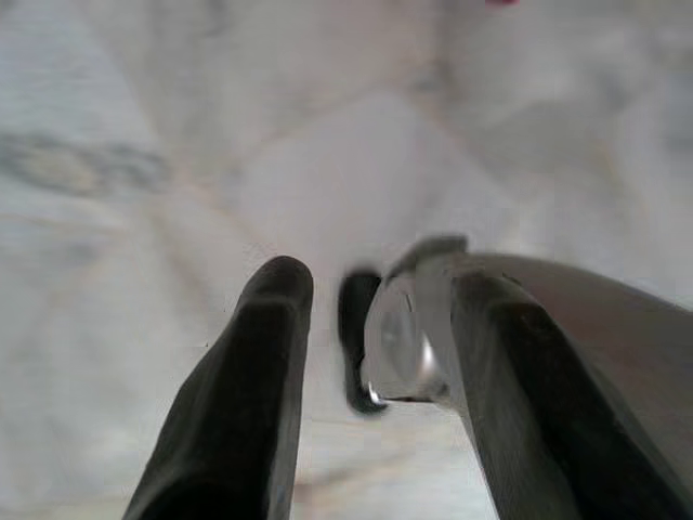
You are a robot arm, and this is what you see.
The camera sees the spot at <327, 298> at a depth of 60.6 centimeters.
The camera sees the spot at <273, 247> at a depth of 60.3 centimeters.
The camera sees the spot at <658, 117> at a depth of 81.0 centimeters.
